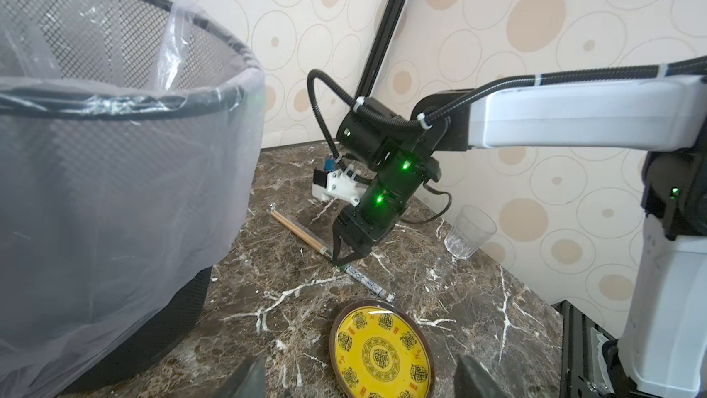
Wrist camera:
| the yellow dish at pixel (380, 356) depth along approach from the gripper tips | 193 millimeters |
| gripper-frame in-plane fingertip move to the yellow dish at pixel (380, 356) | 29 millimeters right, then 247 millimeters down |
